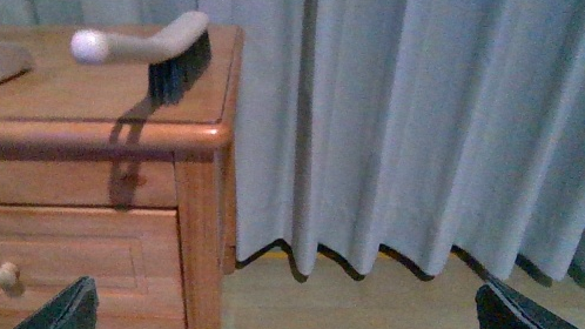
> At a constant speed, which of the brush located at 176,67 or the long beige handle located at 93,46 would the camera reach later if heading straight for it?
the brush
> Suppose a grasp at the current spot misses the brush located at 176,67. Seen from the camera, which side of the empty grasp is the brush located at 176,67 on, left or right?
left
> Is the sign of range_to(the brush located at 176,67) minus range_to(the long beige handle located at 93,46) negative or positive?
positive
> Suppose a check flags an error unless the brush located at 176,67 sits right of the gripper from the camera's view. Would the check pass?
no
